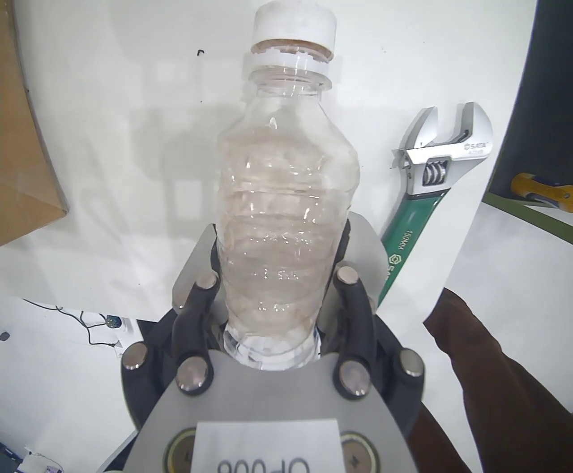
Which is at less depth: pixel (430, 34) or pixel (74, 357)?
Between pixel (430, 34) and pixel (74, 357), the one that comes first in depth is pixel (430, 34).
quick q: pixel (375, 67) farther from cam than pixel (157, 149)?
Nope
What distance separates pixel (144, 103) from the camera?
The distance between the lens and pixel (144, 103) is 12.2 cm.
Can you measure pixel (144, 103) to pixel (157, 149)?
A straight line from pixel (144, 103) to pixel (157, 149) would be 2.6 cm long.
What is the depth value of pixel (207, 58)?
Relative to the camera, pixel (207, 58) sits at a depth of 10.9 cm.
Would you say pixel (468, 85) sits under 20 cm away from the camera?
Yep
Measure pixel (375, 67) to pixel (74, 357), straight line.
Taking depth into account, pixel (375, 67) and pixel (74, 357) are 206.4 cm apart.
